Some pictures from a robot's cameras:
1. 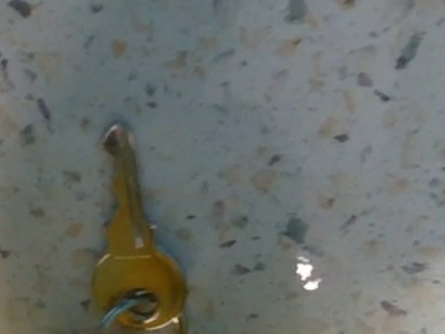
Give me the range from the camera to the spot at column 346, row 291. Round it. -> 9 cm or so.
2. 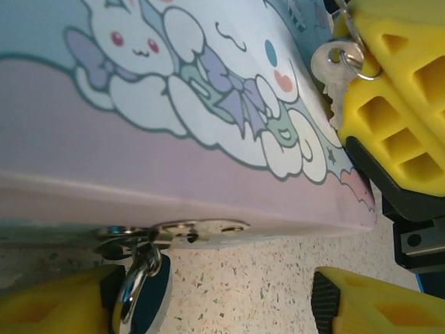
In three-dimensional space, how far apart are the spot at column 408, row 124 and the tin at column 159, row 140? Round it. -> approx 8 cm
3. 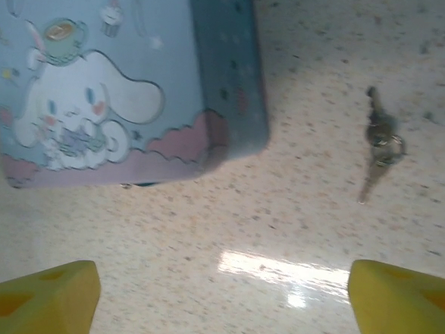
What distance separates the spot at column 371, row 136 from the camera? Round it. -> Approximately 16 cm.
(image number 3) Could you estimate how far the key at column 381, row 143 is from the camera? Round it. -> 15 cm.
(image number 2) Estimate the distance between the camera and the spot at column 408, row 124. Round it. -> Roughly 9 cm from the viewpoint.
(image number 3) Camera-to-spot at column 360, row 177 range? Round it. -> That's 16 cm.
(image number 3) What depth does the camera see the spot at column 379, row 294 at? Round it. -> Looks like 8 cm.
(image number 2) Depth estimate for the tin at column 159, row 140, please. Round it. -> It's 4 cm away.
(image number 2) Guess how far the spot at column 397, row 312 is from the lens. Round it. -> About 7 cm.
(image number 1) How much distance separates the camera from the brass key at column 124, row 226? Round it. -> About 8 cm.
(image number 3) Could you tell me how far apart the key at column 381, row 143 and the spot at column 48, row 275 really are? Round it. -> Approximately 15 cm.
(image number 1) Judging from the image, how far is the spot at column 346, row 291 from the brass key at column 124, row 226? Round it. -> Close to 4 cm.
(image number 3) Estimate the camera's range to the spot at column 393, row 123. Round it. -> Approximately 15 cm.
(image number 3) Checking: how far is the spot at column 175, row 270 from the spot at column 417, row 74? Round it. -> It comes to 21 cm.
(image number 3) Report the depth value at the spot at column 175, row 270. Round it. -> That's 24 cm.
